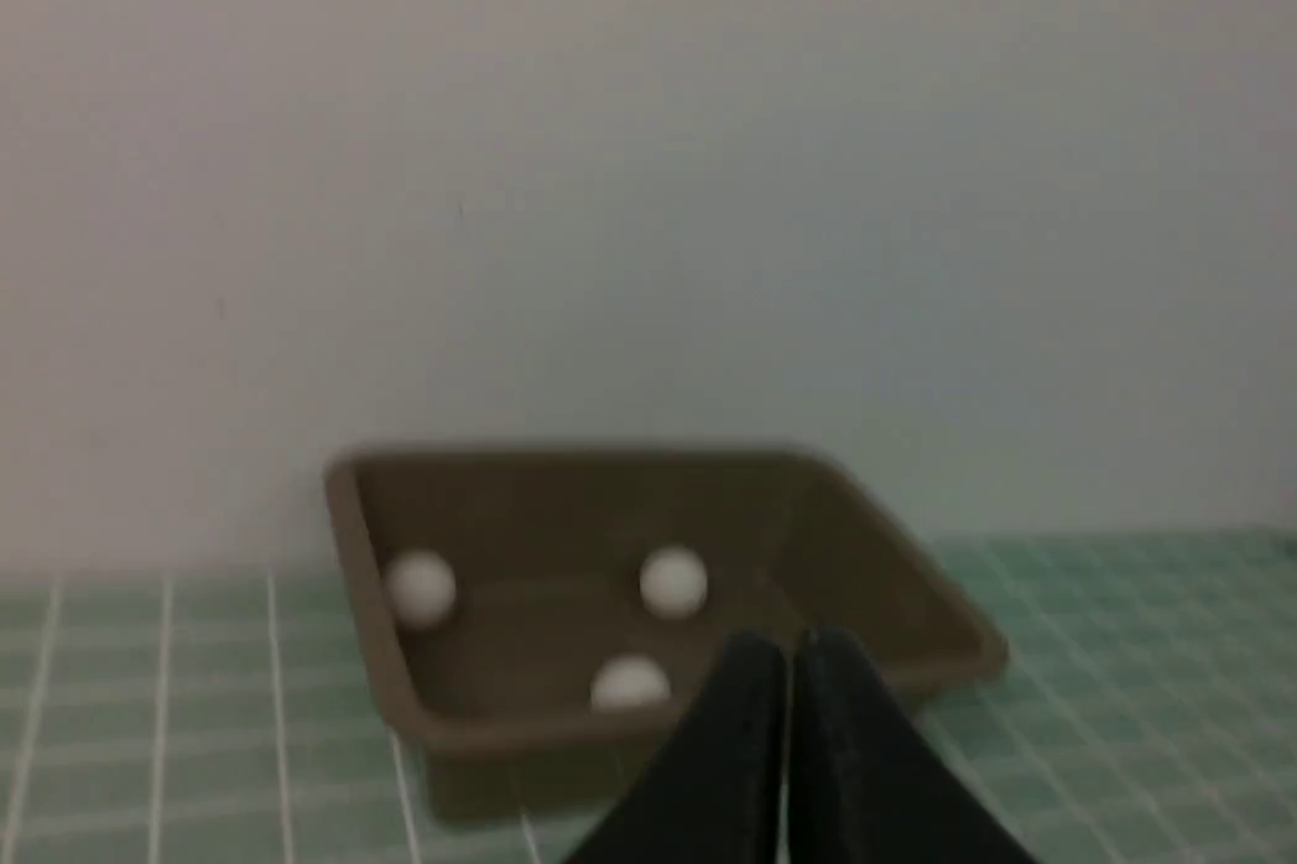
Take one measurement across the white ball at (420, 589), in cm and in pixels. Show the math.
True size ≈ 4.0 cm
Edge pixels: (420, 551), (420, 629)
Size in the image = 629 − 551 = 78 px
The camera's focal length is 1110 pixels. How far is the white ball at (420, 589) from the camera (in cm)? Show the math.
Depth = focal length × true size / size in the image = 1110 × 4.0 / 78 = 56.9 cm
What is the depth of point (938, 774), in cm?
8.5
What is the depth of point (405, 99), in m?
0.485
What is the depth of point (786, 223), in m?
0.600
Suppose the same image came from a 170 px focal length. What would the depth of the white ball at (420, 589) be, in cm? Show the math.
Depth = focal length × true size / size in the image = 170 × 4.0 / 78 = 8.7 cm
